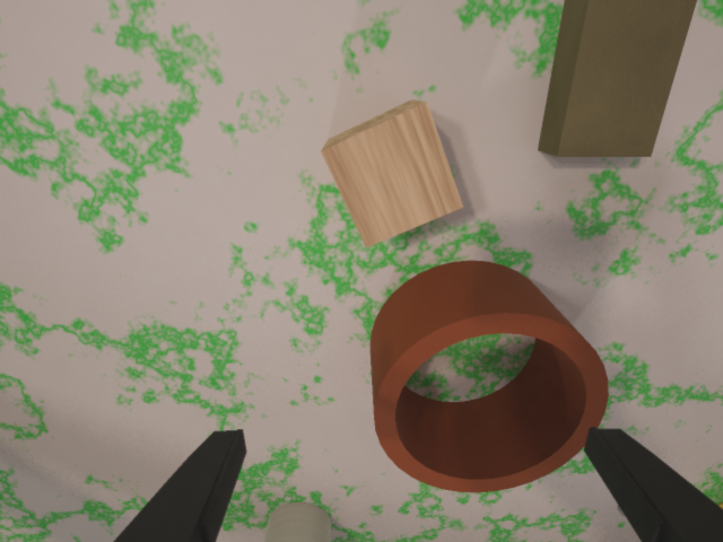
Measured from the fingertips, the roll of tape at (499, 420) is 0.129 meters away.
Of the block at (612, 76) and the block at (392, 172), the one with less distance to the fingertips is the block at (392, 172).
Measured sideways from the fingers, the position of the spot at (226, 304) is 0.078 meters to the left.
Only counting the approach direction, the spot at (333, 422) is forward of the fingertip plane by 0.105 meters.
Along the gripper's own axes, the spot at (235, 260) is offset from the fingertips by 0.071 meters to the left, 0.005 meters up and 0.101 meters forward.
